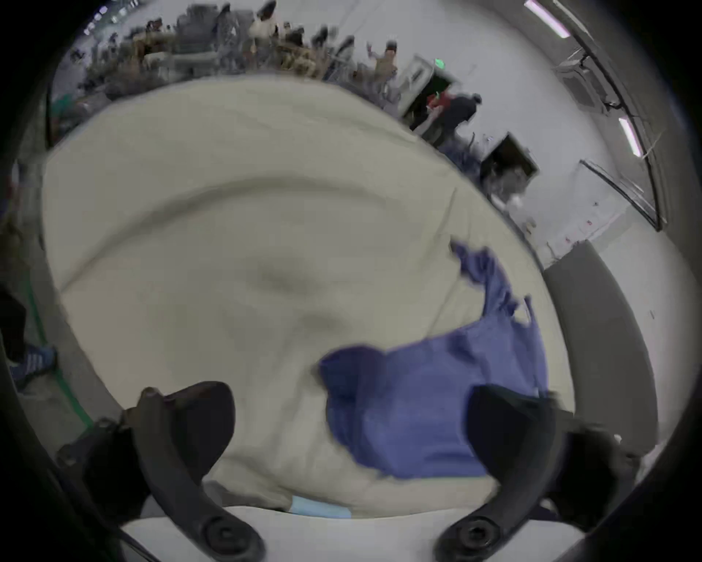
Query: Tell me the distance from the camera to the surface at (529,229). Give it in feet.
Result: 17.3
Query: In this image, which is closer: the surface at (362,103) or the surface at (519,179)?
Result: surface at (362,103)
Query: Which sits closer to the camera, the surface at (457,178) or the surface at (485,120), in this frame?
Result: surface at (457,178)
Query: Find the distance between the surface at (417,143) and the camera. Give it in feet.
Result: 2.7
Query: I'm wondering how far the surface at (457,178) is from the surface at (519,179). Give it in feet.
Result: 10.5
